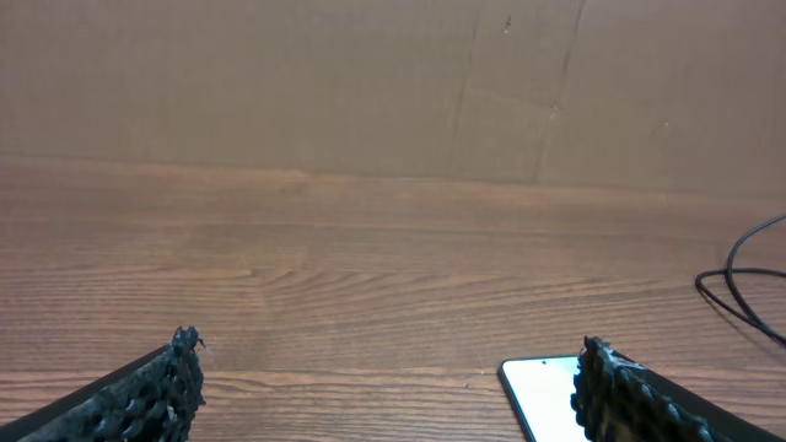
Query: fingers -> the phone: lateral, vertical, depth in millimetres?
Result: 107 right / 166 down / 146 forward
